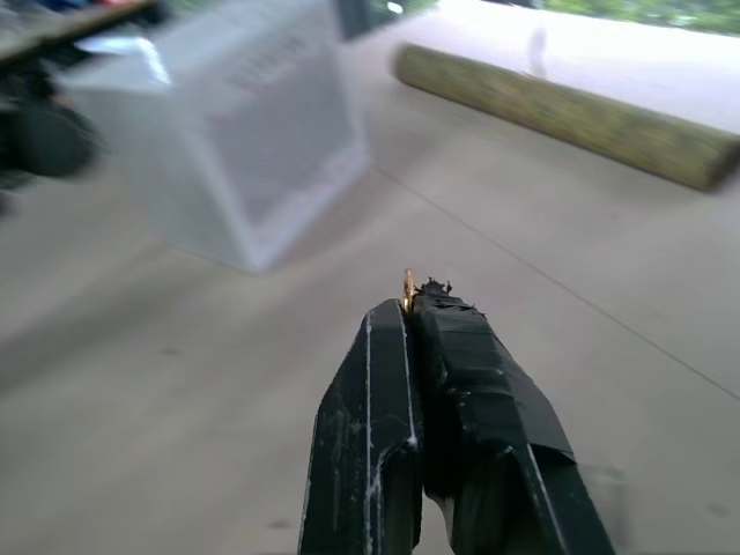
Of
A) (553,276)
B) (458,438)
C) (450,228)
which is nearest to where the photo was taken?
(458,438)

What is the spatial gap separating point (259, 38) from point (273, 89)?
32mm

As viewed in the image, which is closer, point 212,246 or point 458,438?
point 458,438

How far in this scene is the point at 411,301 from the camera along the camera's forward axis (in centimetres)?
9.5

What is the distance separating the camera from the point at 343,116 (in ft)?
1.216

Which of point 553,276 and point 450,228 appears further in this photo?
point 450,228

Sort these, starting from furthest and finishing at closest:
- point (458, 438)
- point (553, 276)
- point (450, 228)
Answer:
point (450, 228) → point (553, 276) → point (458, 438)

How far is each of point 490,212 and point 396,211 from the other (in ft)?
0.235

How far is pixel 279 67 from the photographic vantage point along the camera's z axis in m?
0.309

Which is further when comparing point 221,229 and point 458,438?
point 221,229

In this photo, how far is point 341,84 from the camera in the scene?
363 mm

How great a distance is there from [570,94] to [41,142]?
34.6cm

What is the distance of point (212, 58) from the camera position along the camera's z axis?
0.273 m

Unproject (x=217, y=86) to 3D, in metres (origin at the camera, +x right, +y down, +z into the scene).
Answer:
(-0.089, -0.118, 0.276)

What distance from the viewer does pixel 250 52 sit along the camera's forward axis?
28.9 centimetres

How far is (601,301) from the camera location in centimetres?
25.9

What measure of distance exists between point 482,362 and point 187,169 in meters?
0.268

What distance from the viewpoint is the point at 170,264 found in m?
0.369

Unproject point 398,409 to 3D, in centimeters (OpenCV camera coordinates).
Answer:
(0.5, 1.8, 6.2)

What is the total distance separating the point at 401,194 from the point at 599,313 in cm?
17.7

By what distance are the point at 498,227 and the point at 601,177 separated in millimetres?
91

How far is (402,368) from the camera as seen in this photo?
69mm

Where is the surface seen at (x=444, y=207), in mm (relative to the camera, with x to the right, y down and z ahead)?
(61, -54, 347)
